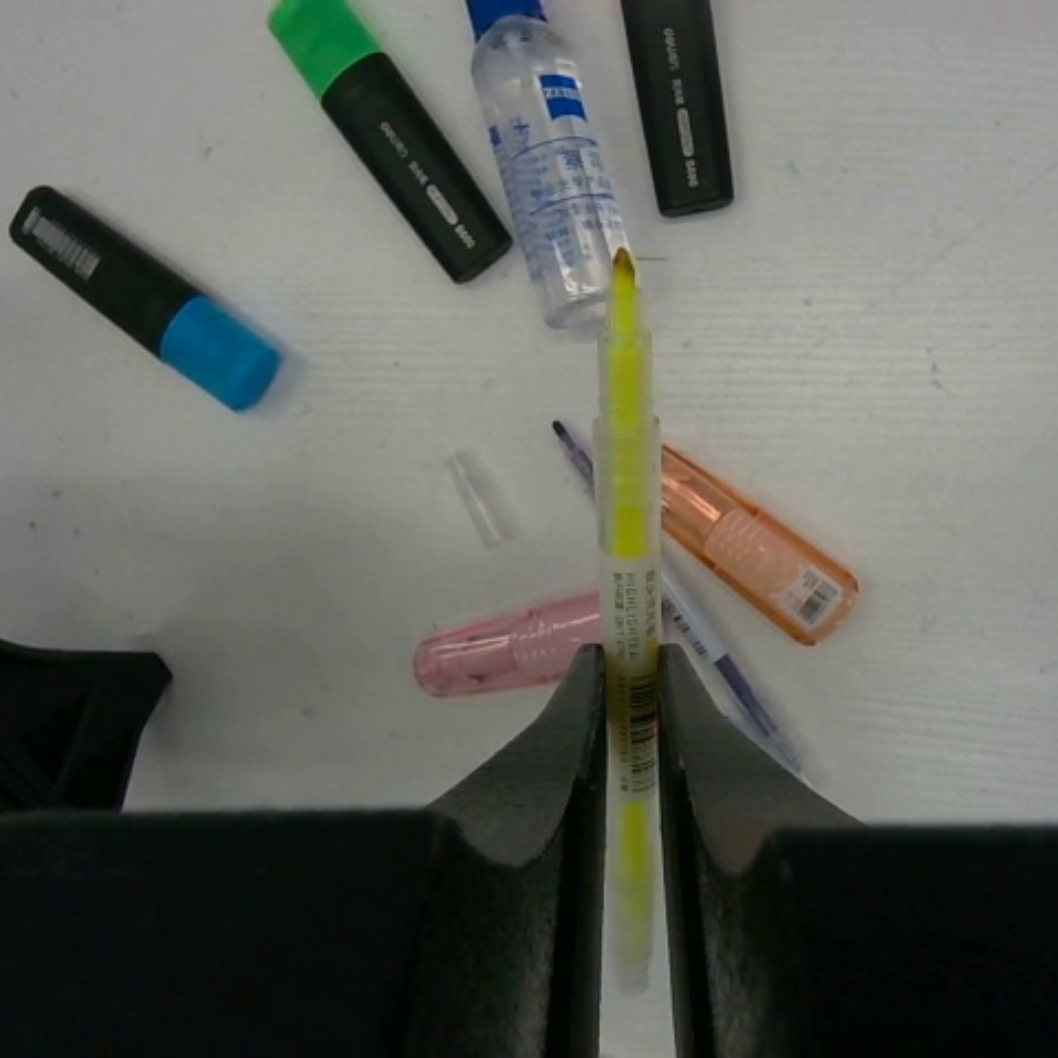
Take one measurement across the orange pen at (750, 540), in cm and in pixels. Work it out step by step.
Actual span ~ 2.4 cm
Edges: (724, 578), (768, 515)
Apparent span = sqrt((768 - 724)**2 + (578 - 515)**2) = 77 px
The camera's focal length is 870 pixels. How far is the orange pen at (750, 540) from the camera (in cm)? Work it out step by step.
Depth = focal length * actual span / apparent span = 870 * 2.4 / 77 = 27.1 cm
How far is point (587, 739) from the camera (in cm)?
10.1
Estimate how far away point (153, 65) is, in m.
0.30
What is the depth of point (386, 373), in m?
0.29
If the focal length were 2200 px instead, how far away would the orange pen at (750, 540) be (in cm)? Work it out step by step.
Depth = focal length * actual span / apparent span = 2200 * 2.4 / 77 = 68.6 cm
